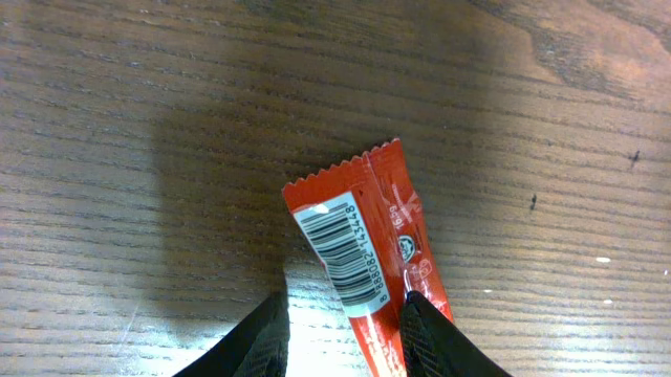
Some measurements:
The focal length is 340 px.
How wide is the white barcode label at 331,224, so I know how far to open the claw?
1.3 cm.
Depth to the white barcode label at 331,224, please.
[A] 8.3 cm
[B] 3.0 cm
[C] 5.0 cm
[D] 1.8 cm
[A]
